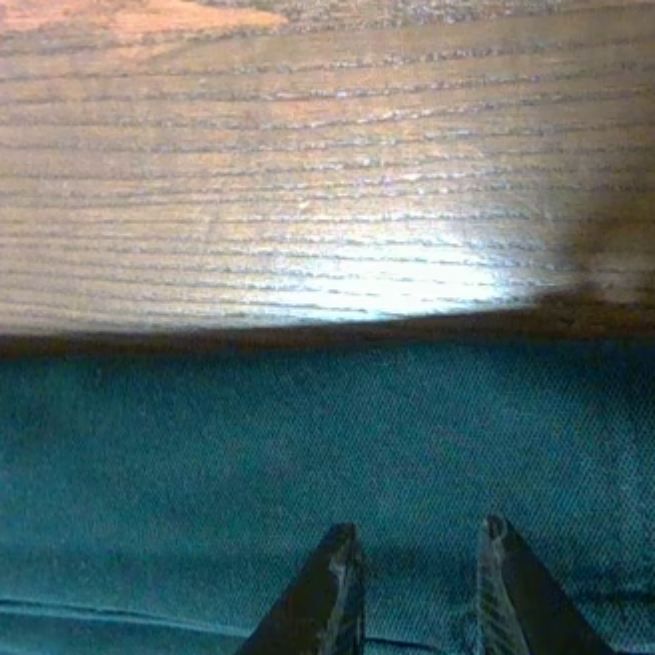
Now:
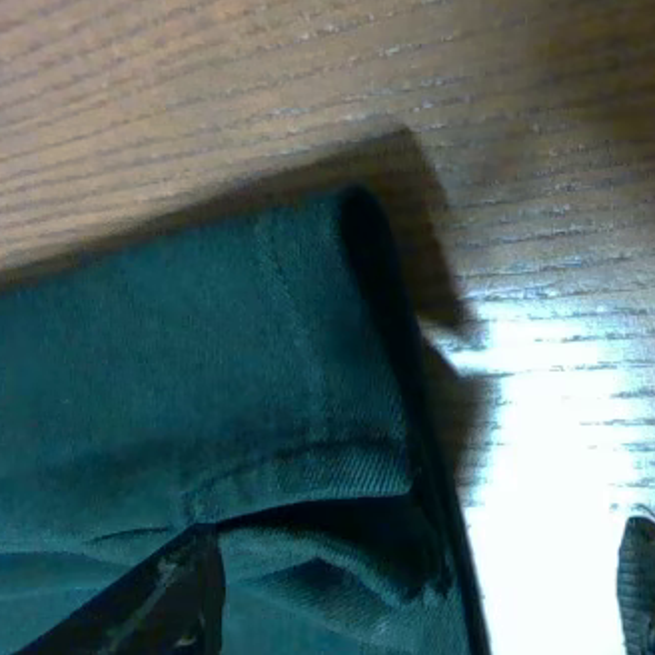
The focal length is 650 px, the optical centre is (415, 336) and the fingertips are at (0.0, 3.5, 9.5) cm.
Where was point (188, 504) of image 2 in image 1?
[461, 627]
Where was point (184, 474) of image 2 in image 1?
[454, 593]
